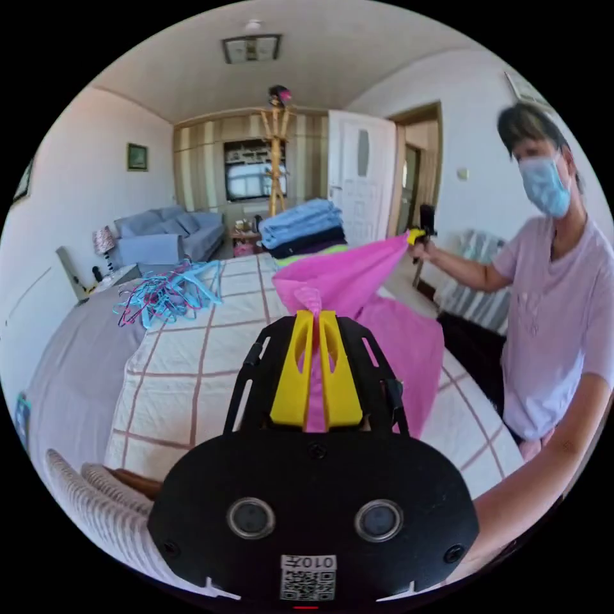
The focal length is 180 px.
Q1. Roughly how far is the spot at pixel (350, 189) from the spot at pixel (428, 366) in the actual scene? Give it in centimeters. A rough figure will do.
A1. 252 cm

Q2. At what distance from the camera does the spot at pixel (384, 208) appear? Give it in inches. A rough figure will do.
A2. 89 in

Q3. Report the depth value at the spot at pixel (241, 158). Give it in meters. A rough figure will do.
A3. 2.75 m

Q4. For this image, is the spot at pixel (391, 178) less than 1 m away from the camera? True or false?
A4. False

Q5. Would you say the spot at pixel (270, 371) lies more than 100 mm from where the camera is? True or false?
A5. False

